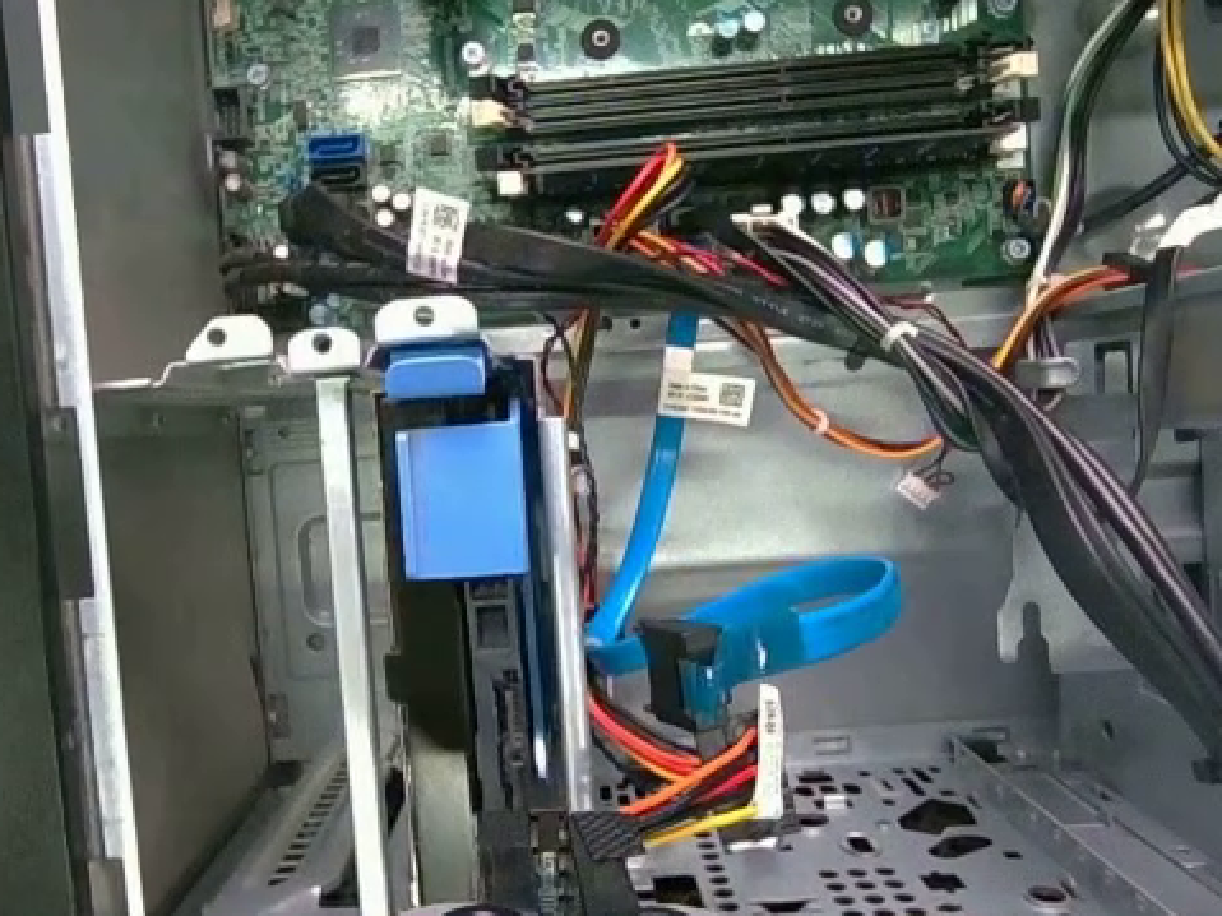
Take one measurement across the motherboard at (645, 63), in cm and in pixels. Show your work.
Actual size ≈ 23.8 cm
Edge pixels: (213, 63), (1031, 63)
Size in the image = 1031 − 213 = 818 px
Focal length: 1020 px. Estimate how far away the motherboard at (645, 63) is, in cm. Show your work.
Distance = focal length × actual size / size in the image = 1020 × 23.8 / 818 = 29.7 cm
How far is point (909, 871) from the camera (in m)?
0.248
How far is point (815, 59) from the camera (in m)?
0.295
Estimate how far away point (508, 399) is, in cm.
18.2
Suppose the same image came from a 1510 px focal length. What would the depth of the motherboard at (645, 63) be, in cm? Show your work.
Distance = focal length × actual size / size in the image = 1510 × 23.8 / 818 = 43.9 cm
